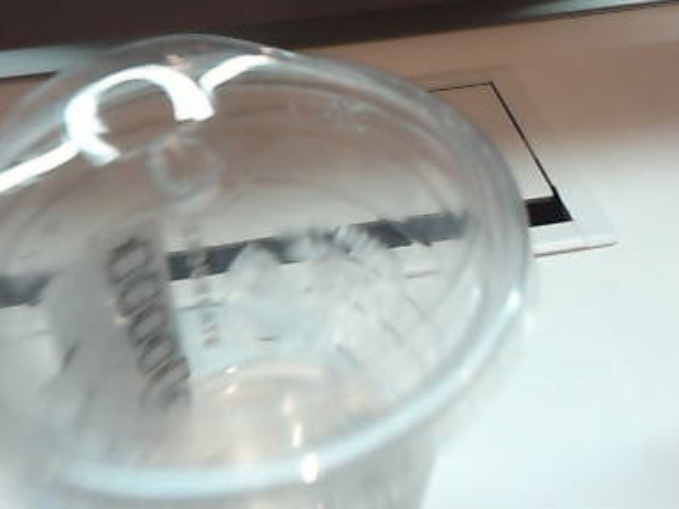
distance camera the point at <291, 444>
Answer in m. About 0.238 metres from the camera.
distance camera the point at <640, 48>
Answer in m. About 0.389 metres from the camera.
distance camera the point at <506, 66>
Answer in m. About 0.381 metres from the camera.
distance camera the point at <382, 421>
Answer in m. About 0.241 metres from the camera.
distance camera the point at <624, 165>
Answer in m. About 0.327 metres from the camera.
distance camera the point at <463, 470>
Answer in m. About 0.232 metres from the camera.
